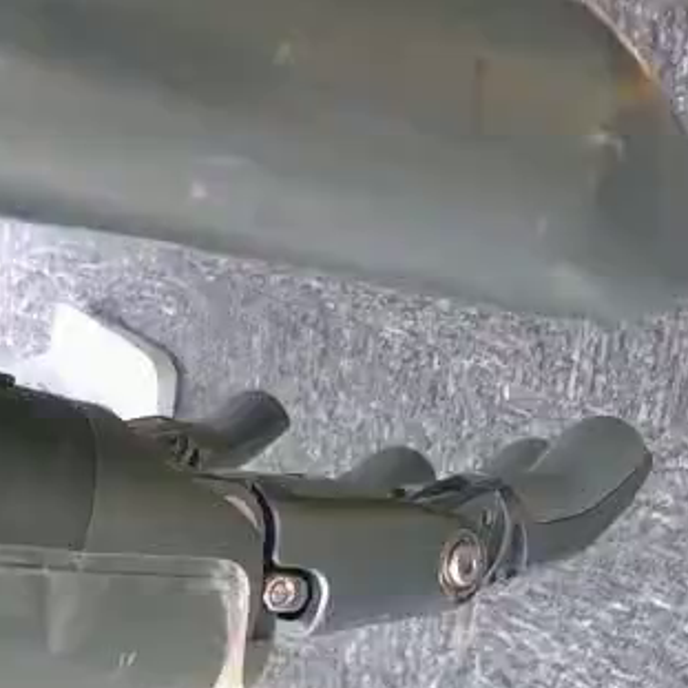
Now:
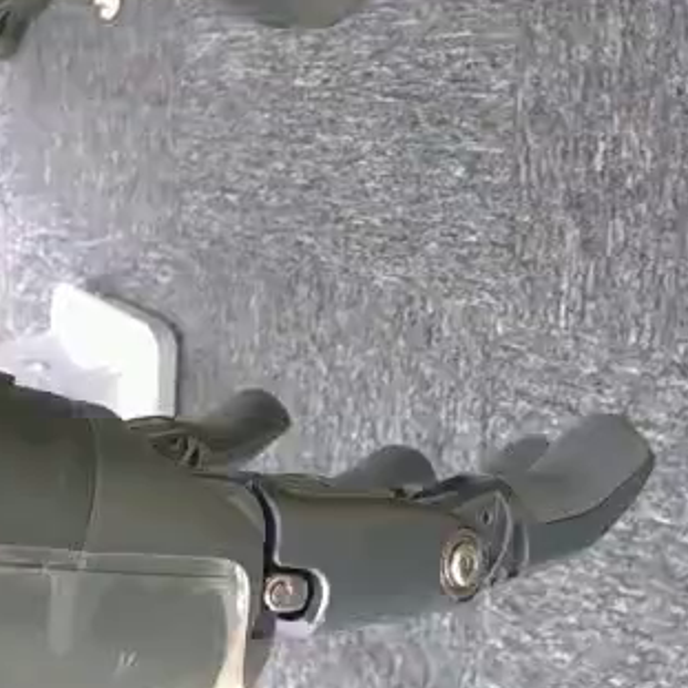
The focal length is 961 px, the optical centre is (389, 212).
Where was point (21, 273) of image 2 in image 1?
[24, 289]
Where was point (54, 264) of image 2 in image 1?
[58, 283]
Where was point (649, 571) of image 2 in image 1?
[645, 657]
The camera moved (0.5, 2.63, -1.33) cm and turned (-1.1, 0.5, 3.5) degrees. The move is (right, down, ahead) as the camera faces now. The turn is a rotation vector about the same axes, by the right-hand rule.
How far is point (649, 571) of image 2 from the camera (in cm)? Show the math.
Match in image 1: (645, 657)
Lens distortion: small
With the camera's turn undone = (645, 657) rotated by (1.1, -0.5, -3.5) degrees = (660, 618)
Disparity in y = 618 - 571 = 47 px
Pixels from centre = 618 - 212 = 406 px
Depth = (focal length * move down - pixels from centre * move ahead) / disparity = (961 * 2.63 - 406 * (-1.33)) / 47 = (2527.43 - (-539.98)) / 47 = 3067.41 / 47 = 65.3 cm
